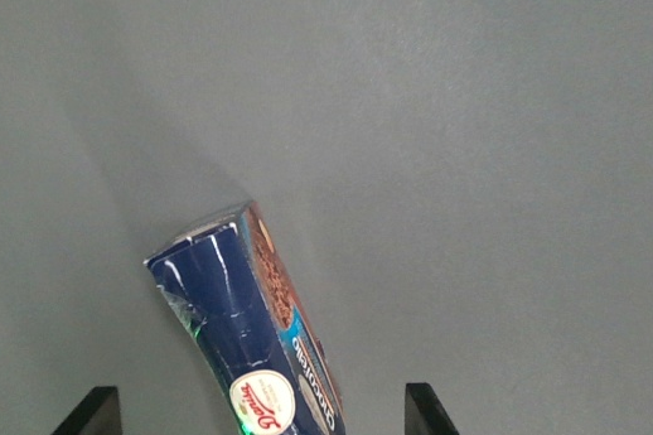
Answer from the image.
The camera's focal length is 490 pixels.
Give the distance from the end effector fingertips to the cookie box @ (261, 368). Give it in m. 0.040 m
